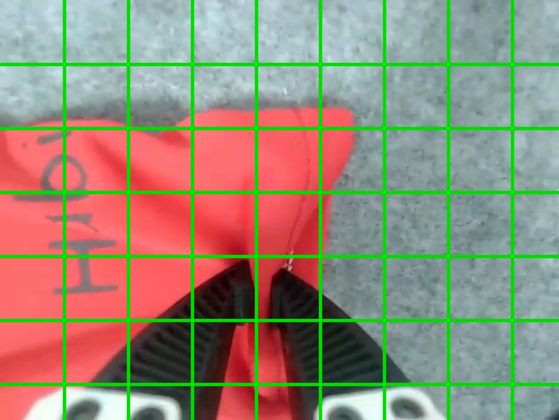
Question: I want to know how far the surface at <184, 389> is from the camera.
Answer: 0.080 metres

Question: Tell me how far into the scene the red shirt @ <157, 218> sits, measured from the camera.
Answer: 0.117 metres

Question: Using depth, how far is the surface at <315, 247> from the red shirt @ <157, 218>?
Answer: 0.048 metres

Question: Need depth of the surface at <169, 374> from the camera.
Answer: 0.083 metres

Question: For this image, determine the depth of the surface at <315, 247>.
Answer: 0.122 metres

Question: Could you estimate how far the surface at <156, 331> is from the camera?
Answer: 0.094 metres

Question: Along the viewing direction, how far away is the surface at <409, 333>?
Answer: 0.133 metres

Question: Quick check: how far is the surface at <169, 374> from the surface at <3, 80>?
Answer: 0.092 metres

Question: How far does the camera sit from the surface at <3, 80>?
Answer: 0.108 metres

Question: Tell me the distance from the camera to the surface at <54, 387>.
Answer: 0.122 metres

